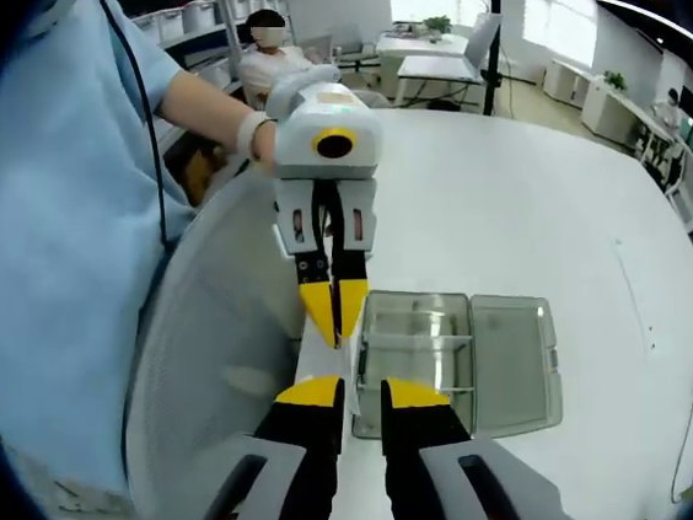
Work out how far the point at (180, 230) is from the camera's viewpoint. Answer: Approximately 24.9 cm.
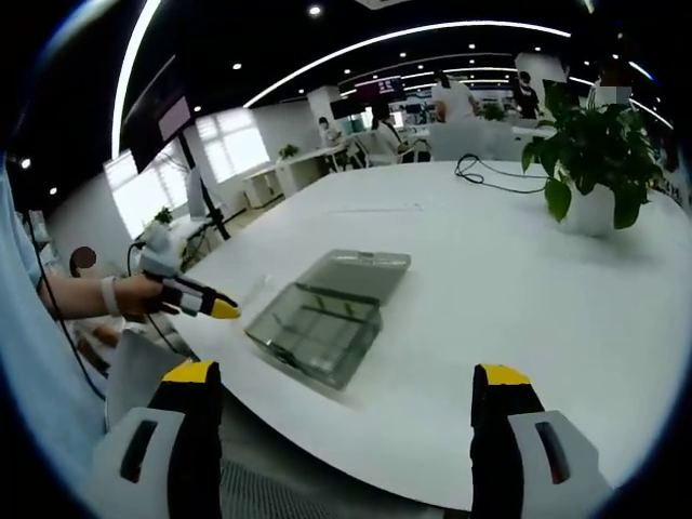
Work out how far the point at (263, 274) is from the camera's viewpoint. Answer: Approximately 52.1 cm.
